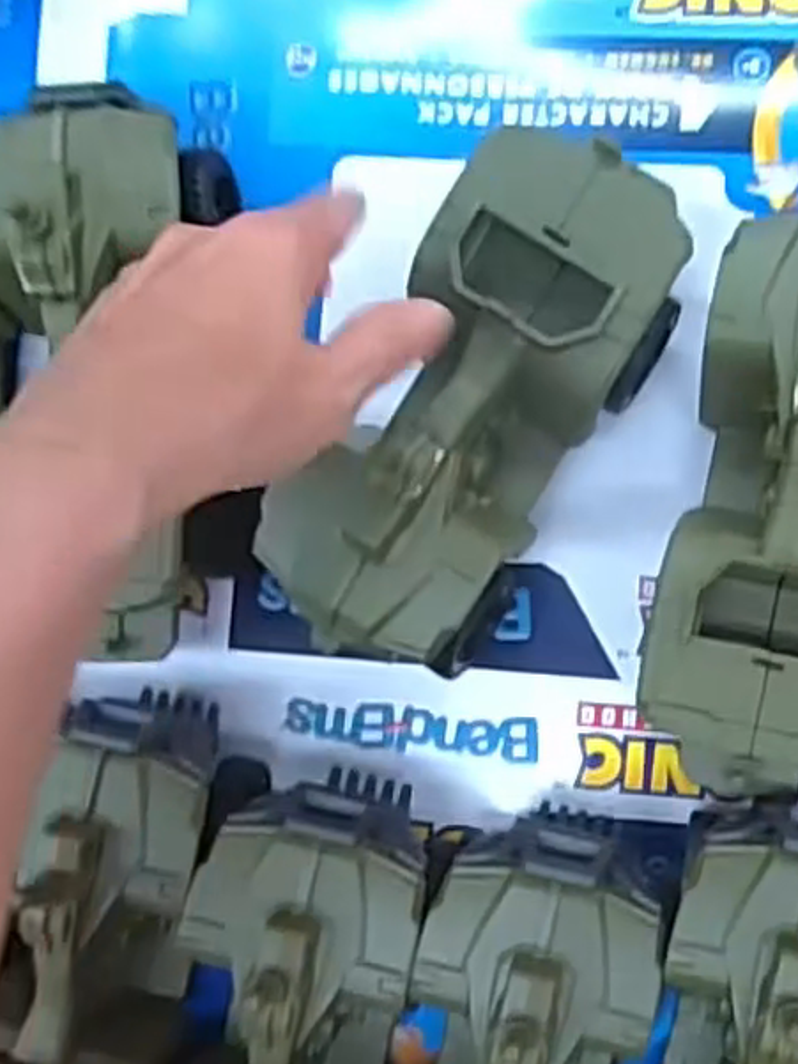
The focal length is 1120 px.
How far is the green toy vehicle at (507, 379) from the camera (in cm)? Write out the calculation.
Opposite edges: (622, 160), (324, 652)
Real size ≈ 19.8 cm
Size in the image = √((622 - 324)² + (652 - 160)²) = 575 px
Depth = focal length × real size / size in the image = 1120 × 19.8 / 575 = 38.6 cm
